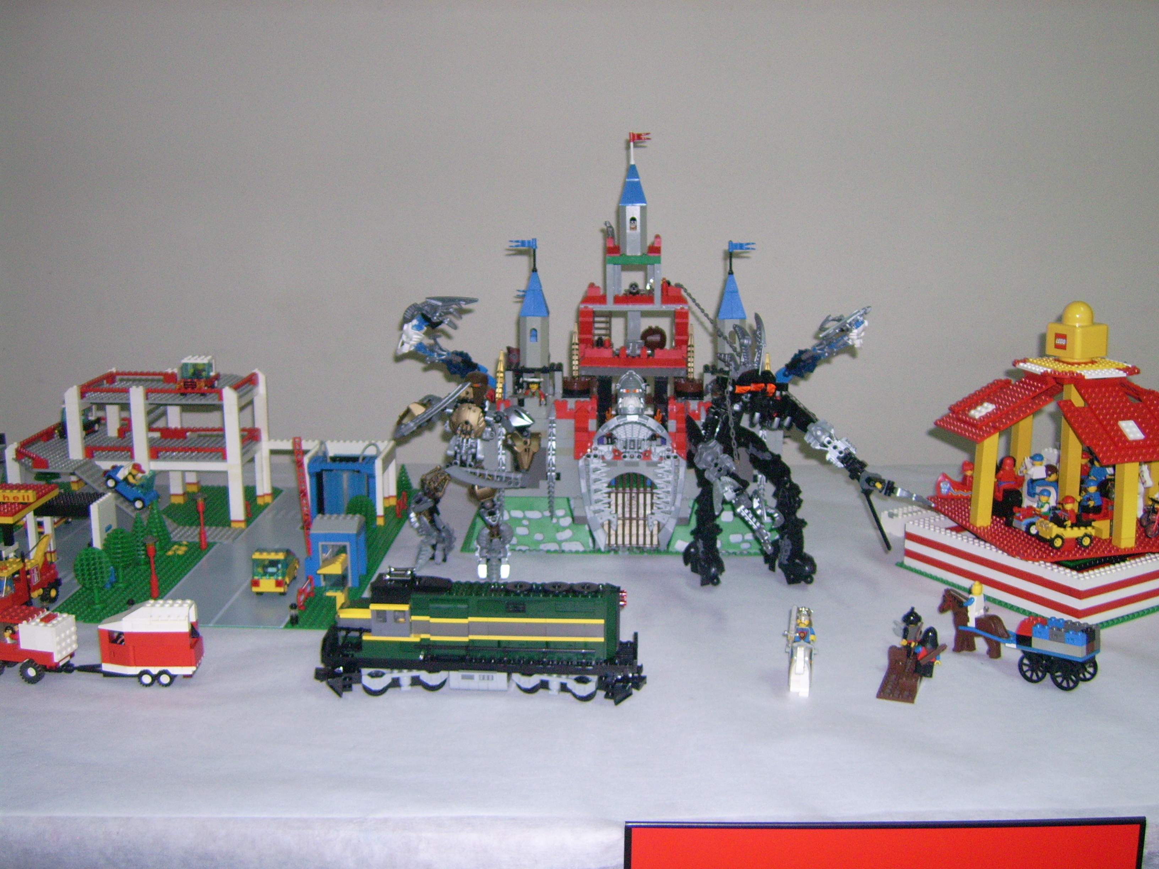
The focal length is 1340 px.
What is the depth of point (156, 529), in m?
1.47
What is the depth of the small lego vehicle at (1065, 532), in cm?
134.3
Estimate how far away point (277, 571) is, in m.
1.36
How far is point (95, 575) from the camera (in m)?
1.29
